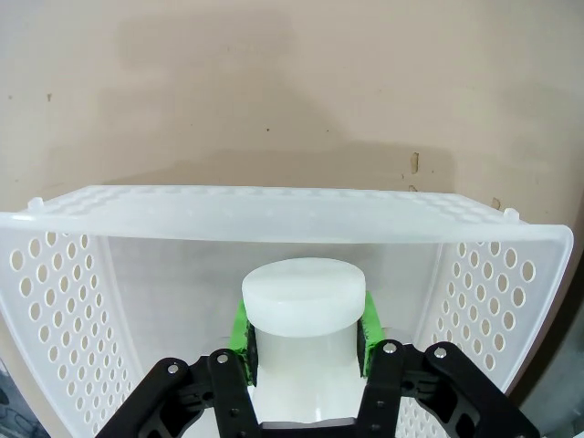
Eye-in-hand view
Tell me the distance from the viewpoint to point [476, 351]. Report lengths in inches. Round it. Its depth is about 5 inches.
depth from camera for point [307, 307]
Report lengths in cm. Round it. The camera is 12 centimetres from point [307, 307].
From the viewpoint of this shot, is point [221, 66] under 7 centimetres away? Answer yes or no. no
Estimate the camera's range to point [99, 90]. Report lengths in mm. Approximately 124 millimetres.
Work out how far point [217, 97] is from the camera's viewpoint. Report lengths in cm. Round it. Its depth is about 13 centimetres.
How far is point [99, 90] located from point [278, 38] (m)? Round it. ~0.08 metres
